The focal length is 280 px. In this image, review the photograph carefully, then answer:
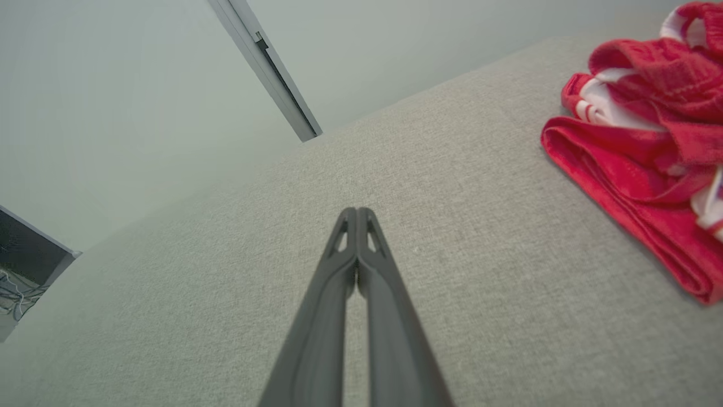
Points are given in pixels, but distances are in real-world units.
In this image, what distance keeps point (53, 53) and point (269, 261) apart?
773mm

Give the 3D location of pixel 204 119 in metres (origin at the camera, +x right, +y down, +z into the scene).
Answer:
(-0.376, -0.195, 0.672)

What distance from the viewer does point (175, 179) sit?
784 millimetres

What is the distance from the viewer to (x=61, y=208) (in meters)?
0.848

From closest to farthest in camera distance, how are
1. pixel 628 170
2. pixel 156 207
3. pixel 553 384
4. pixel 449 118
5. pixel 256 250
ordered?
pixel 553 384, pixel 628 170, pixel 256 250, pixel 449 118, pixel 156 207

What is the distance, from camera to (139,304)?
274 mm

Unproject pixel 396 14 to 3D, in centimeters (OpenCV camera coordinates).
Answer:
(7.4, -36.2, 53.9)

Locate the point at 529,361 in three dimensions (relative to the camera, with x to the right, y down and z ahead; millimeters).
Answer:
(75, 72, 119)

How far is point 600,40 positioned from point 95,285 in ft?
2.225

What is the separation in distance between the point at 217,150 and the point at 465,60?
25.22 inches

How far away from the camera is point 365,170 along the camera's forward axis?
0.268 metres

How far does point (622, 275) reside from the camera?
0.409ft

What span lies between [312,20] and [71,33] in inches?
20.05

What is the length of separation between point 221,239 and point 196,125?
521 mm

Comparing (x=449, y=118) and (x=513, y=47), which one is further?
(x=513, y=47)

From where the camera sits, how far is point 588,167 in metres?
0.160

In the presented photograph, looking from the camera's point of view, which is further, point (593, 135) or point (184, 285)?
point (184, 285)

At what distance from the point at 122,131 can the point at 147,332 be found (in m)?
0.675

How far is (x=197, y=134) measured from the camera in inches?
27.42

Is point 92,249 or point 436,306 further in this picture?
point 92,249

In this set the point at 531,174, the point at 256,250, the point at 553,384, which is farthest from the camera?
the point at 256,250

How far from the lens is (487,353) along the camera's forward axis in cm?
12.7

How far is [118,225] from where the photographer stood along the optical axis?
35.32 inches
